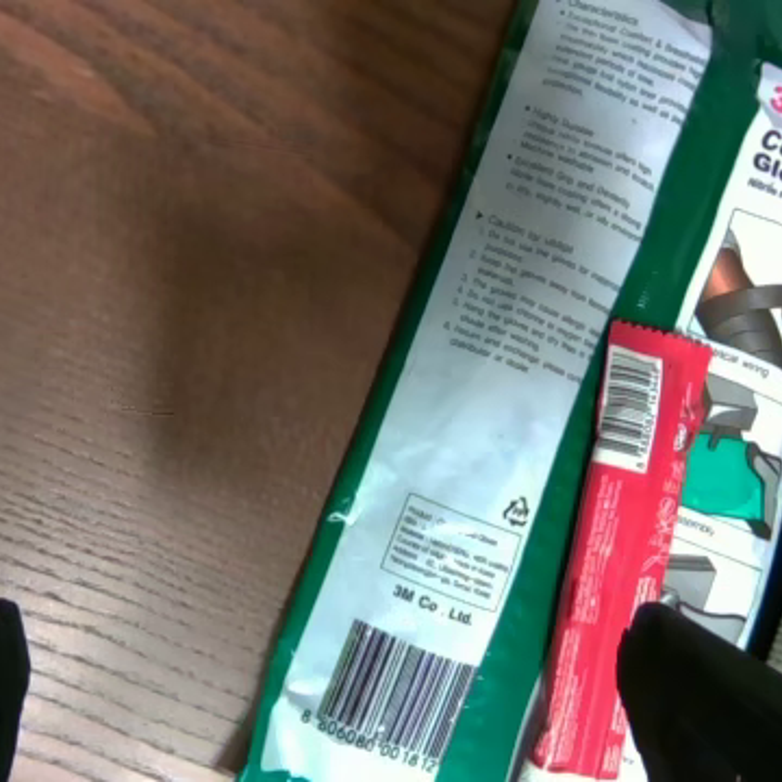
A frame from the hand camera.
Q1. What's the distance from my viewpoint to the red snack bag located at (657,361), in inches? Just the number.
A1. 8

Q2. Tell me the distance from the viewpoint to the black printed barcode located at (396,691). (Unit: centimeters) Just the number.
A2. 19

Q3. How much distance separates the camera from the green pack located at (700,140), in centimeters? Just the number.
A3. 20

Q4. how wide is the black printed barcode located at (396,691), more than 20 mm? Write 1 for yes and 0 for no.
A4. 1

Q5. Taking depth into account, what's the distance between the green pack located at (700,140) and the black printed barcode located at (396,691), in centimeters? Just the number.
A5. 18

